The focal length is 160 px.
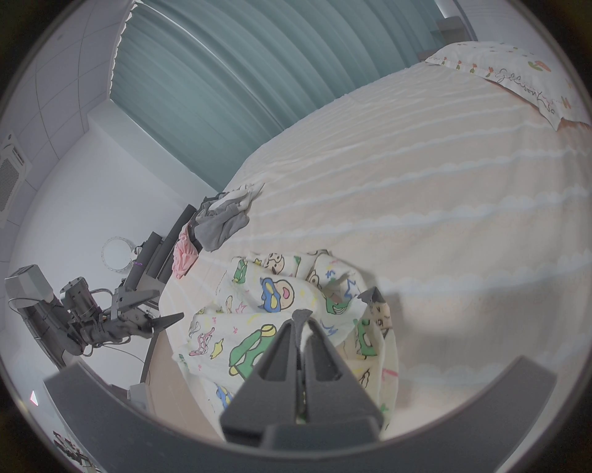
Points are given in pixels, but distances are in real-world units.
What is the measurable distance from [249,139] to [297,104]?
0.629 metres

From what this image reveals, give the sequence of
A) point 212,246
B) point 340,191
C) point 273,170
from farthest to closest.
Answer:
point 273,170, point 212,246, point 340,191

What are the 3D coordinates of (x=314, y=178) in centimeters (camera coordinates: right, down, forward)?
(4.3, -13.1, 34.4)

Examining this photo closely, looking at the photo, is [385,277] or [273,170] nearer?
[385,277]

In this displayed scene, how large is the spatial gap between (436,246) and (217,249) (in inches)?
21.72

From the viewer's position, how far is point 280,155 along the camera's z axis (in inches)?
26.83

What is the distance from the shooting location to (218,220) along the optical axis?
0.462m

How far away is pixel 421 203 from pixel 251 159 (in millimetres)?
1281

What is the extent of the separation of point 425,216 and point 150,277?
263.9cm

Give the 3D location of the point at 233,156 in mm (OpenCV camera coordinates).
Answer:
(-745, -974, 1722)

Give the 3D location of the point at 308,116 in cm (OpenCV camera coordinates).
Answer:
(8.8, -80.5, 90.7)

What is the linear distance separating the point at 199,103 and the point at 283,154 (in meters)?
1.464

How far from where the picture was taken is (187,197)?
2.112m

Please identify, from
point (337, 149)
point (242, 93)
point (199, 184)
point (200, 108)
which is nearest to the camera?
point (337, 149)

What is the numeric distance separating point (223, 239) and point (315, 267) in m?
0.399

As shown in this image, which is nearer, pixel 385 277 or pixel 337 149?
pixel 385 277

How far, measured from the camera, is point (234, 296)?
0.721ft

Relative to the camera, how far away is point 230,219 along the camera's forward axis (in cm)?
48.0

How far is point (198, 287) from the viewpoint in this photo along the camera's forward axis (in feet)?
1.440

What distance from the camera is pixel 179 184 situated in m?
2.010

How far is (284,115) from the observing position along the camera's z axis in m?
1.217

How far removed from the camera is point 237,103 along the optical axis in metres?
1.158
